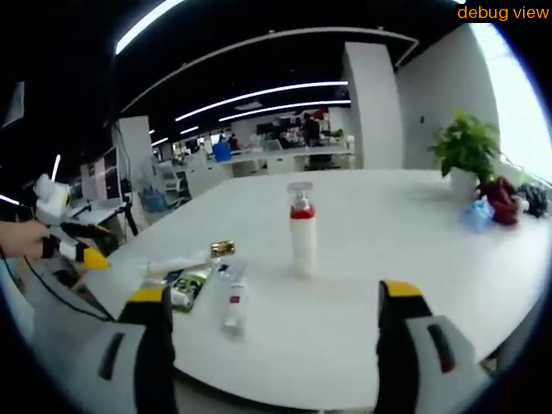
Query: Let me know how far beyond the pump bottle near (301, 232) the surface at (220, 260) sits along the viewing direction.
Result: 11.4 centimetres.
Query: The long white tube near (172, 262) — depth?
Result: 35.7 centimetres.
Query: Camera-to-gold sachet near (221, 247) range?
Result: 44.3 centimetres.
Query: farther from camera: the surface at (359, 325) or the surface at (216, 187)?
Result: The surface at (216, 187).
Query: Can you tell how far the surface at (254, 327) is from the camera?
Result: 21.9 centimetres.
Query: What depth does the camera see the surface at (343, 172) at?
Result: 103.2 centimetres.
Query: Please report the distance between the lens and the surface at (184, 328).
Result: 21.4 centimetres.
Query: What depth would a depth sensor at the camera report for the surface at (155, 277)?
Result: 33.8 centimetres.
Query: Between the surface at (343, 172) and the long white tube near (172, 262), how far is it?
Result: 100.1 centimetres.
